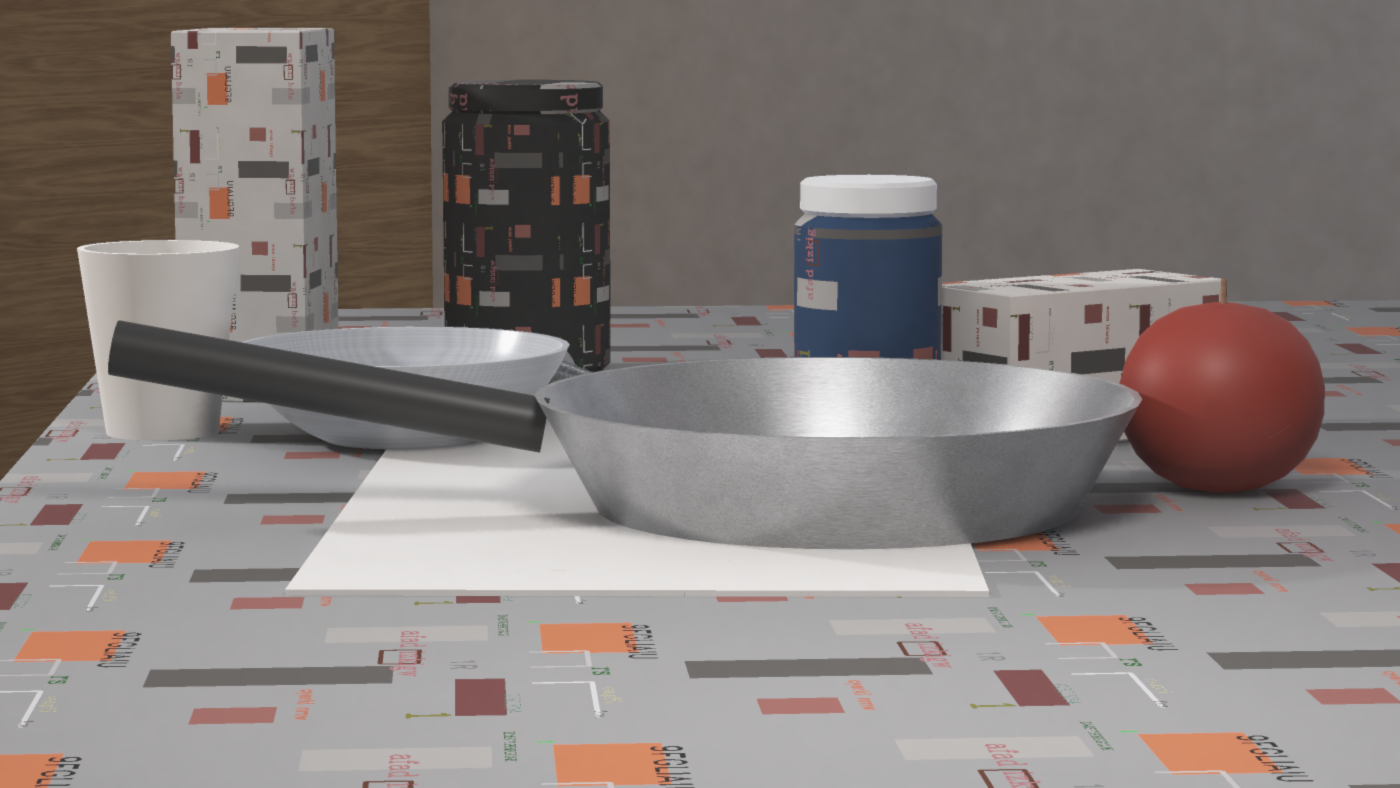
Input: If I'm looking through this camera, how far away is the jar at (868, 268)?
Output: I'd say 1.41 metres.
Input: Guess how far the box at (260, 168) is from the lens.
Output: That's 1.59 metres.
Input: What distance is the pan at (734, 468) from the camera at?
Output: The camera is 1.18 metres from the pan at (734, 468).
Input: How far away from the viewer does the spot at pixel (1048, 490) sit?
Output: The camera is 1.21 metres from the spot at pixel (1048, 490).
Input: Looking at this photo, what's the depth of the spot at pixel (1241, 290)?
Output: Around 4.62 metres.
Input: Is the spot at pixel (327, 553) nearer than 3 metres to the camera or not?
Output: Yes
